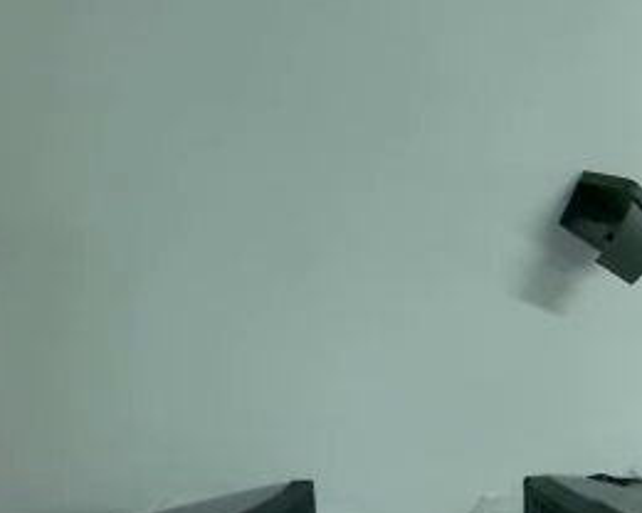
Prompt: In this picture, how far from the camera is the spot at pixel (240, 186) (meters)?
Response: About 0.434 m from the camera.

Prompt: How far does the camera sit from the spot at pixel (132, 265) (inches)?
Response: Looks like 17.2 in.

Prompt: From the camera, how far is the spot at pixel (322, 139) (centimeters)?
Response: Its depth is about 43.4 cm.

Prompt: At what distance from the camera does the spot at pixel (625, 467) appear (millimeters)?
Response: The depth is 874 mm.

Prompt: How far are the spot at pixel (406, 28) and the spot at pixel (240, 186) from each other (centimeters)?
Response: Around 26.5 cm, point to point.

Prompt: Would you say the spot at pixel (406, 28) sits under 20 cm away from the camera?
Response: no

